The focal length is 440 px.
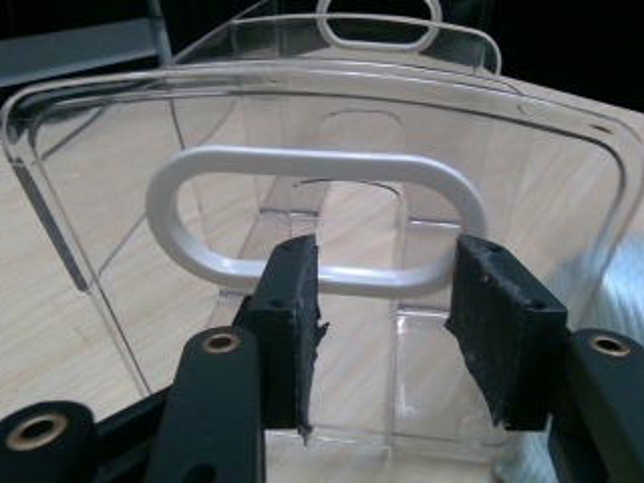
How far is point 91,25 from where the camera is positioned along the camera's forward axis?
1.87m

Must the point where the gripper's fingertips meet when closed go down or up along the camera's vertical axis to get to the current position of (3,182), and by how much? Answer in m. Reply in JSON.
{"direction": "up", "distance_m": 0.053}

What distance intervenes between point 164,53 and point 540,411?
216.2cm

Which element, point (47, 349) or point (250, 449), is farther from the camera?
point (47, 349)

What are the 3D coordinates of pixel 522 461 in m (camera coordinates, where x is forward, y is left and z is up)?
(0.169, -0.080, -0.088)

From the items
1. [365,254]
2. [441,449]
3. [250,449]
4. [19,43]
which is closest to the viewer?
[250,449]

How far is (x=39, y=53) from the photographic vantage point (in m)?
1.69

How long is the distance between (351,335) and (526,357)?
15.8 centimetres

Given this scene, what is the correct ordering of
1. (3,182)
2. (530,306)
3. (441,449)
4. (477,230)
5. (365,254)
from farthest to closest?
(3,182) → (365,254) → (441,449) → (477,230) → (530,306)

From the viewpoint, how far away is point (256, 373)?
63 millimetres

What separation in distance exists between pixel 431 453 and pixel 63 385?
0.17m

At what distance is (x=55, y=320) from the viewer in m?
0.24

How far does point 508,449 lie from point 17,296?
26.4 centimetres

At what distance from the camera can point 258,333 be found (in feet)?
0.24

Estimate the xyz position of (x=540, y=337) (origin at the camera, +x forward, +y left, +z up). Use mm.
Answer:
(70, -36, -16)

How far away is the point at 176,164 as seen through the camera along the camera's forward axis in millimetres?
96

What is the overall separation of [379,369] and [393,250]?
89 millimetres

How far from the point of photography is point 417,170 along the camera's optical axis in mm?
91

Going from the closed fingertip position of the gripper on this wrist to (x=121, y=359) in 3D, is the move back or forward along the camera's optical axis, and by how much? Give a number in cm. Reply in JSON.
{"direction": "forward", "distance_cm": 10.5}

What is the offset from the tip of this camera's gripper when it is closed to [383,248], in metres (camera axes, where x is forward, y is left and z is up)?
(0.165, -0.023, 0.003)

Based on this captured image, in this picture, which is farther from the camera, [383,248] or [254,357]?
[383,248]

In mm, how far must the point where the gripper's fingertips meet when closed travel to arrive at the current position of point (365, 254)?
161

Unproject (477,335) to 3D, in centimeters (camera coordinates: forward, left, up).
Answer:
(8.6, -3.1, -1.9)

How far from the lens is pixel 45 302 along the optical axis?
249mm

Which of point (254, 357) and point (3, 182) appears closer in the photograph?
point (254, 357)

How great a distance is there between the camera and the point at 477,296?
3.41 inches

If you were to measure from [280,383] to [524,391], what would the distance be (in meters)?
0.04
